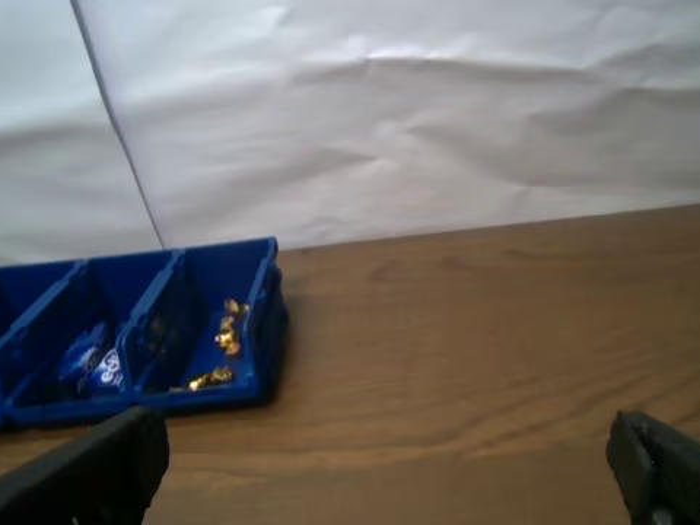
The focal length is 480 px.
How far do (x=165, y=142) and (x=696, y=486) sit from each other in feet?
1.930

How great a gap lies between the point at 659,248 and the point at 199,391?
1.679 feet

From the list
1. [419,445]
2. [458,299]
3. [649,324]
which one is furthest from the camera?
[458,299]

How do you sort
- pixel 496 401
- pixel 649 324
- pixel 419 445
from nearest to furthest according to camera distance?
1. pixel 419 445
2. pixel 496 401
3. pixel 649 324

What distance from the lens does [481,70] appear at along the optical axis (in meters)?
0.517

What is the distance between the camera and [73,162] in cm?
58.1

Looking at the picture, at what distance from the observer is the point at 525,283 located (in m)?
0.502

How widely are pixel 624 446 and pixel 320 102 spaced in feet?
1.662

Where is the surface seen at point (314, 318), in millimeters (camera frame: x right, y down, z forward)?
(-36, 59, 503)

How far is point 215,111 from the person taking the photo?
1.794ft

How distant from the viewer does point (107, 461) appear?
0.265ft

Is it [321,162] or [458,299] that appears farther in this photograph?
[321,162]

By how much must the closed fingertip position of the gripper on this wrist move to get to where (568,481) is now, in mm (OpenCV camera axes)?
(135, 114, 202)

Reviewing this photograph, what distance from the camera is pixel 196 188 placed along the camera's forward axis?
0.595 m

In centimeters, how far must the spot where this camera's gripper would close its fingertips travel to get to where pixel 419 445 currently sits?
27.0

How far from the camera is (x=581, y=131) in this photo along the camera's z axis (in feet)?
1.803

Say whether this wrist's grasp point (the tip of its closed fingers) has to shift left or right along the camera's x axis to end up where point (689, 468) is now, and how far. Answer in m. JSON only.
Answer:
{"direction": "right", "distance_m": 0.044}

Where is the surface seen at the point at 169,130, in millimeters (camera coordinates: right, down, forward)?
(-201, -149, 559)

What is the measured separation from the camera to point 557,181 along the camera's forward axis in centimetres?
58.5

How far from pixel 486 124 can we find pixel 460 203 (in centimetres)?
10.3

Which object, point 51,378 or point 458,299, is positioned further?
point 458,299

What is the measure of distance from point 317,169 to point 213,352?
243 mm

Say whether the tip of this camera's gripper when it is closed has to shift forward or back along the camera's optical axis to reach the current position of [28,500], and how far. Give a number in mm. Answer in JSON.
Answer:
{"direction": "back", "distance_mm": 32}

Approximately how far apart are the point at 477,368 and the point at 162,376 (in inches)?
10.53

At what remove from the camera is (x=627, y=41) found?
496mm

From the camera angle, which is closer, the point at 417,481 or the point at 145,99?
the point at 417,481

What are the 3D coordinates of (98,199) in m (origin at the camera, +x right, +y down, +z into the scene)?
(-0.301, -0.077, 0.604)
